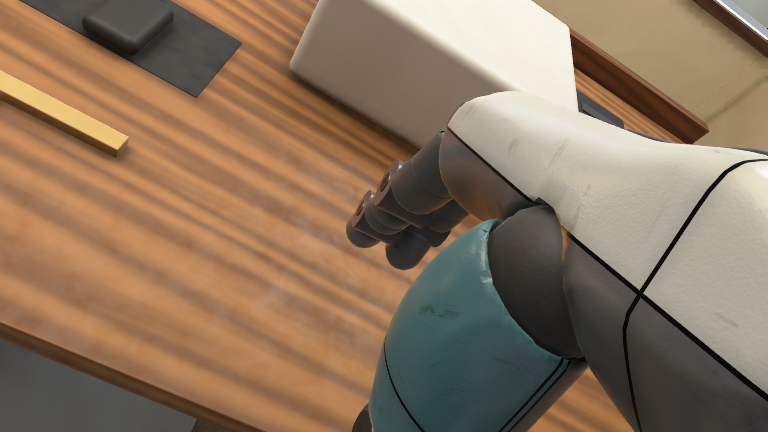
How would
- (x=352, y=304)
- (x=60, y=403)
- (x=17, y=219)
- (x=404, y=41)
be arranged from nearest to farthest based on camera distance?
(x=17, y=219) → (x=352, y=304) → (x=404, y=41) → (x=60, y=403)

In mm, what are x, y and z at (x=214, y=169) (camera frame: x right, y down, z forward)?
(-250, -69, 766)

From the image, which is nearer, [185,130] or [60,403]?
[185,130]

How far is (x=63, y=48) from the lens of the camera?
2.479ft

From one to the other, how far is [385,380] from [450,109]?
2.877 feet

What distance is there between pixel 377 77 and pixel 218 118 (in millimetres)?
289

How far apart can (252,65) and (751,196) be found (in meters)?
0.953

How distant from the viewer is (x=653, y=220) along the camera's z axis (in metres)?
0.079

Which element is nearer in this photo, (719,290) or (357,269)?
(719,290)

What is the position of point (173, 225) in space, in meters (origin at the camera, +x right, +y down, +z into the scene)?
(-0.277, 0.012, 0.682)

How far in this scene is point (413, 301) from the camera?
108mm

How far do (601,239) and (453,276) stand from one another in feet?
0.095

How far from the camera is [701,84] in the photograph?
10.877ft

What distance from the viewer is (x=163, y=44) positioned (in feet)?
2.804

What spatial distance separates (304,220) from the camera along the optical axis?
795 millimetres

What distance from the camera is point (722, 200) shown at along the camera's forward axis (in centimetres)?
7.3

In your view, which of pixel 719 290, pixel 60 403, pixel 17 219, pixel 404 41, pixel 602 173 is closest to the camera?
pixel 719 290

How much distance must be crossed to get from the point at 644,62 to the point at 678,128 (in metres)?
1.748

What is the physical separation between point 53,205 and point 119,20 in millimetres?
334

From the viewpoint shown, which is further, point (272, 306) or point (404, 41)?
point (404, 41)

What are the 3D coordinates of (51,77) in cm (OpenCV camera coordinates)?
(-46.0, -19.2, 71.8)

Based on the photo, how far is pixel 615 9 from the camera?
310.4 cm

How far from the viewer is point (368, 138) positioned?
98.3 centimetres
